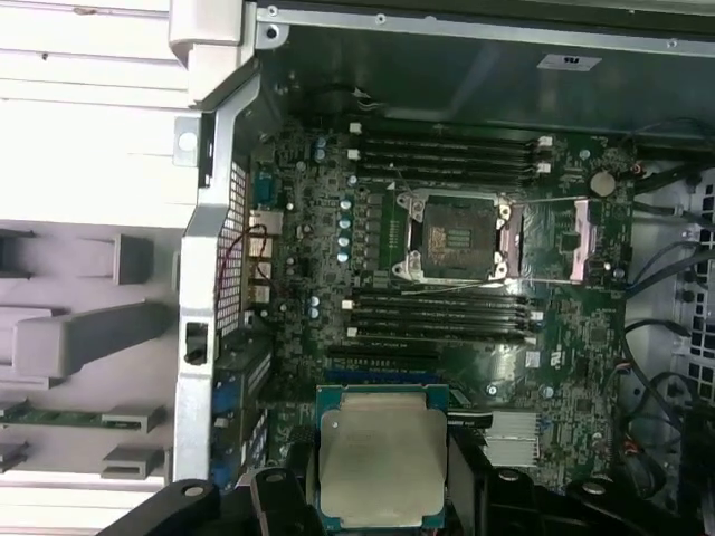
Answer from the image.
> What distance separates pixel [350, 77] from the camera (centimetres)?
28.0 centimetres
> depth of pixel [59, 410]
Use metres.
0.361 metres
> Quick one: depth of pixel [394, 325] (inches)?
14.0 inches
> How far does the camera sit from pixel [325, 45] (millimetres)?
228 millimetres
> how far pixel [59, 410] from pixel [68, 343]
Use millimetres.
180 millimetres
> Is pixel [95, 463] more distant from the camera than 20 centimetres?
yes
